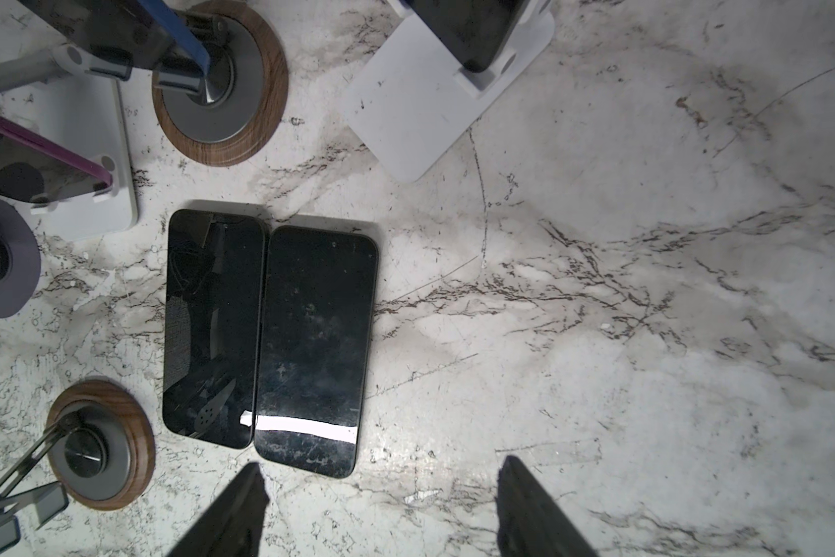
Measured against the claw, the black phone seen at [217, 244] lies left.
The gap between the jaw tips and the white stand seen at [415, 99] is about 181 millimeters.
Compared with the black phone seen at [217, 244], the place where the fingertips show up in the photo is lower.
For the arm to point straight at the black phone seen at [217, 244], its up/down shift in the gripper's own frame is 13 millimeters up.
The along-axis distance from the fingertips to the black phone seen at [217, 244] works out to 149 millimeters.
